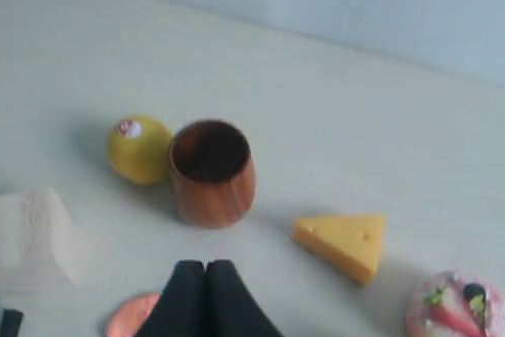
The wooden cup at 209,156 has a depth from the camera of 44 centimeters.
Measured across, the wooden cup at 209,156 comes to 6 centimeters.
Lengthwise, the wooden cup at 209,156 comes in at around 9 centimeters.
